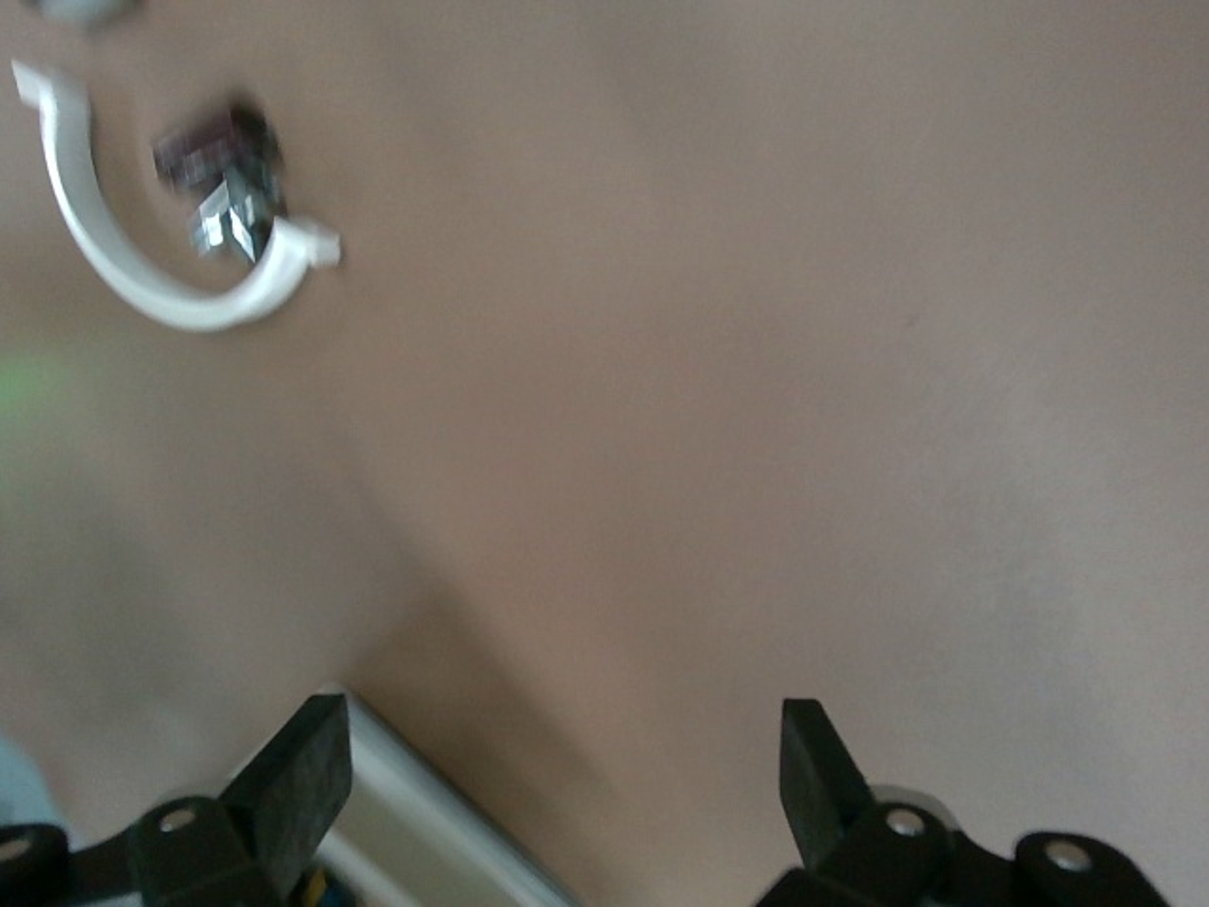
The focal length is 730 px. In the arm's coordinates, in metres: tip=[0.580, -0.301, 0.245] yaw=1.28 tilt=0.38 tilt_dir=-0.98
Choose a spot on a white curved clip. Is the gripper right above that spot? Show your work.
White curved clip: pixel (299, 244)
Going straight down, the gripper lands at: (706, 407)
Offset right in the image ~ -0.221 m
Offset up in the image ~ 0.085 m
Image right, in the arm's axes = (cos(yaw), sin(yaw)) = (cos(1.28), sin(1.28)) = (0.287, 0.958)
Image up, in the arm's axes = (-sin(yaw), cos(yaw)) = (-0.958, 0.287)
Move = offset right * image right + offset up * image up = -0.221 * (0.287, 0.958) + 0.085 * (-0.958, 0.287) = (-0.145, -0.187) m
Goal = tip + move = (0.580, -0.301) + (-0.145, -0.187) = (0.435, -0.488) m
Length of the move = sqrt((-0.145)**2 + (-0.187)**2) = 0.237 m
Lined up (within 0.02 m)? 0.237 >= 0.02, so no
